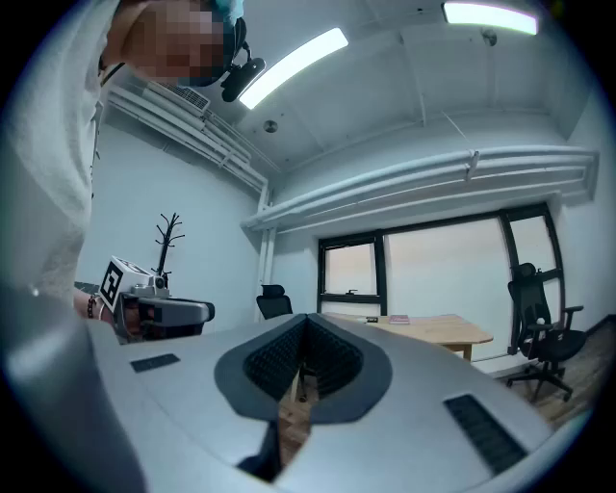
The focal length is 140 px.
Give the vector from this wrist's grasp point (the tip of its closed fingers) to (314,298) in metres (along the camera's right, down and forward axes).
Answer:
(0.121, 0.812, 1.908)

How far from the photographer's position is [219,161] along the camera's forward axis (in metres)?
1.87

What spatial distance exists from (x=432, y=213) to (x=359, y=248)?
104.0 centimetres

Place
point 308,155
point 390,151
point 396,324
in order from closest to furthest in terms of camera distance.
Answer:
point 396,324, point 390,151, point 308,155

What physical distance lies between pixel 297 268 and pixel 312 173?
5.247 feet

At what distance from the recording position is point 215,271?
6.349ft

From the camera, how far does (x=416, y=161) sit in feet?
3.23

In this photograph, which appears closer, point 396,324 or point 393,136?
point 396,324

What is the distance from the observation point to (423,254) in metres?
1.48

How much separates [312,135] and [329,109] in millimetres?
526

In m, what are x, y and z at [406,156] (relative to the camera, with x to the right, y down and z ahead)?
(1.290, -1.073, 1.489)

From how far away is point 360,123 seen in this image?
179.4cm

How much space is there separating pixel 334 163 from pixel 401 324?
2.28 m

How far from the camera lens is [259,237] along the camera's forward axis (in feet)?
9.04

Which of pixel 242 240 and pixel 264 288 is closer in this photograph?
pixel 264 288

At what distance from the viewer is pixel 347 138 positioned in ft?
6.78

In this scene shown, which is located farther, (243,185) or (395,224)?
(243,185)

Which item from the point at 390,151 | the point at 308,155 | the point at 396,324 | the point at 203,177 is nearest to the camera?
the point at 396,324

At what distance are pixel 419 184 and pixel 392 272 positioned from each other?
1076 mm

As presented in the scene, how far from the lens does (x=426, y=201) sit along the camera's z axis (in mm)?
1321

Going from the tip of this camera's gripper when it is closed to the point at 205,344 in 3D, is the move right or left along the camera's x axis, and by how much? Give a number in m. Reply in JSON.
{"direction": "left", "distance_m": 0.043}

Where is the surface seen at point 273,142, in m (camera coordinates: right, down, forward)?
(-0.577, -1.733, 2.248)

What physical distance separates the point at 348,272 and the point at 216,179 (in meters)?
2.60

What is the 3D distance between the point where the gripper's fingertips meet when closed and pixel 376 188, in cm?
156.7

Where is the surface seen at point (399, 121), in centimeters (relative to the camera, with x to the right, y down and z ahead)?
(140.4, -177.3, 158.0)

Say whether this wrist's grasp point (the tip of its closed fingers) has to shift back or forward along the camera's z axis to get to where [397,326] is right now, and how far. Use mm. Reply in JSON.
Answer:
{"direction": "forward", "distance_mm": 802}

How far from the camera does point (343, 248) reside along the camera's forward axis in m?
2.15
